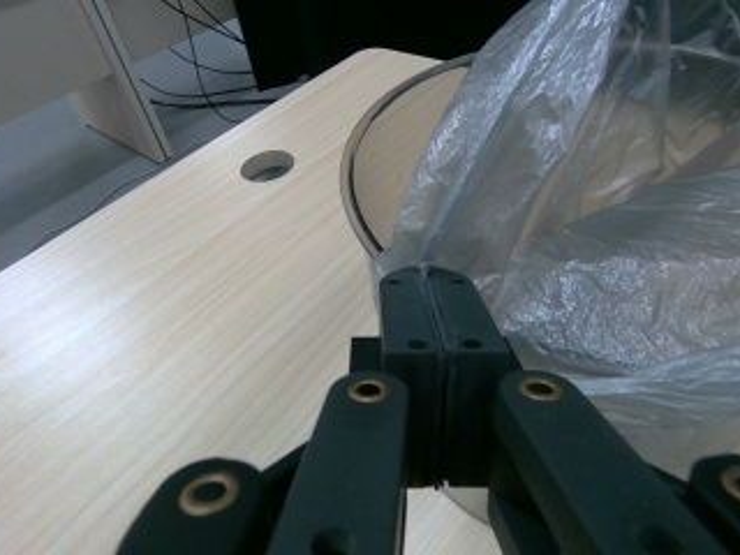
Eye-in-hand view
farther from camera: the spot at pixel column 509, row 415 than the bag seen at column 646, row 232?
no

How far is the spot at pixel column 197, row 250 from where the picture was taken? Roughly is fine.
39 cm

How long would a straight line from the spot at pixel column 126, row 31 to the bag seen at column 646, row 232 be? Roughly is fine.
169 cm

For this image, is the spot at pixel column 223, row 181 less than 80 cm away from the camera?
yes

